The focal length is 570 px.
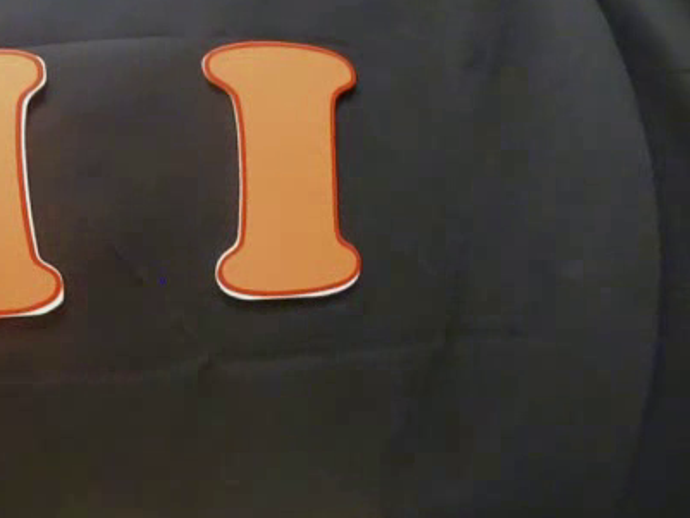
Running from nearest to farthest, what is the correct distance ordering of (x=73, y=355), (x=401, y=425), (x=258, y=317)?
(x=73, y=355), (x=258, y=317), (x=401, y=425)

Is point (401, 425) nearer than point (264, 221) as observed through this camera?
No

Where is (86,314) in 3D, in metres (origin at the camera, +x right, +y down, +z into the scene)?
(-0.256, 0.061, 0.502)

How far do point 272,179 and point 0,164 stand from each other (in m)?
0.27

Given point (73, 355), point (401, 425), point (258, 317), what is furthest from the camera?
point (401, 425)

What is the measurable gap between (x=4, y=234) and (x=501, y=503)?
0.79 metres

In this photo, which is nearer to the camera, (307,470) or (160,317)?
(160,317)

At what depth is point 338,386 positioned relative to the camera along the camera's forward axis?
631 millimetres

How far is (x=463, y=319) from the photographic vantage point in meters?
0.69

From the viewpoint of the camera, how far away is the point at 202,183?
1.748 feet

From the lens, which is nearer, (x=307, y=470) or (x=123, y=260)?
(x=123, y=260)

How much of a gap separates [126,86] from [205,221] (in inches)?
6.77

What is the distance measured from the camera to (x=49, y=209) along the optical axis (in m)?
0.47

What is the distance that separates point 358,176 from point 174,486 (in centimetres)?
45.2

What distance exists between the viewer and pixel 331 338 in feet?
2.02

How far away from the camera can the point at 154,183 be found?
0.51m

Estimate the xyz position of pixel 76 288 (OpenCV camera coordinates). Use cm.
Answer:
(-26.2, 3.0, 49.4)

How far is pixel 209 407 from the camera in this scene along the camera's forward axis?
0.57 m

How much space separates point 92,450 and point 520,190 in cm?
63.9

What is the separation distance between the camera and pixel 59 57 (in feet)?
1.51

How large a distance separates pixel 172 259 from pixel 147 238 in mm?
35

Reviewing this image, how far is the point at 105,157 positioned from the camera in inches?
19.29

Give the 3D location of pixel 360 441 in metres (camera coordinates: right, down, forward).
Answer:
(0.031, 0.248, 0.658)
